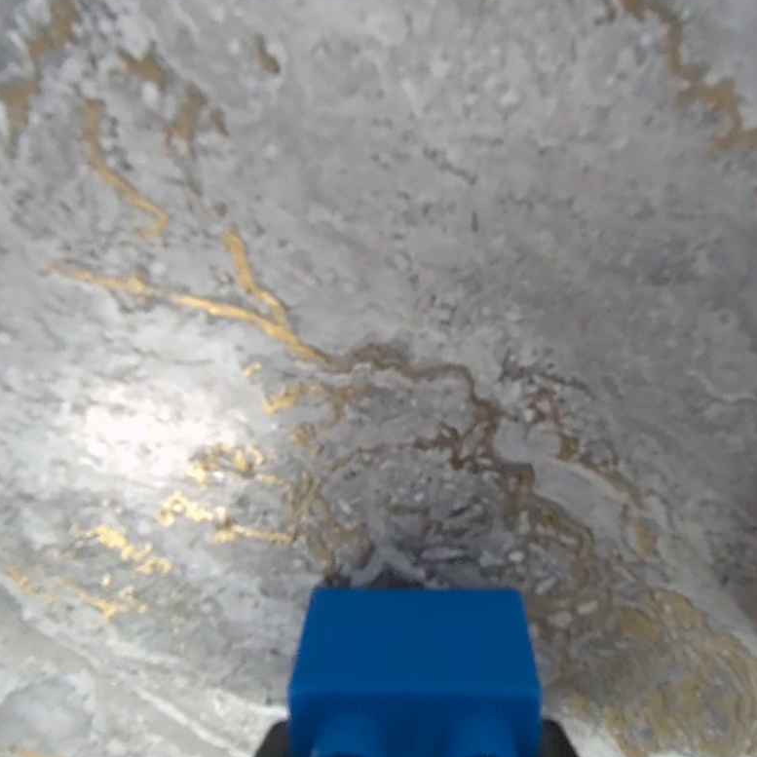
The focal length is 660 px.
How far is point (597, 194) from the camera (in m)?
0.081
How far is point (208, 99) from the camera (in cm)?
7.7
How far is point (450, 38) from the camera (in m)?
0.076
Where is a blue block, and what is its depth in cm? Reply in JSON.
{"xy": [413, 695], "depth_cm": 7.8}
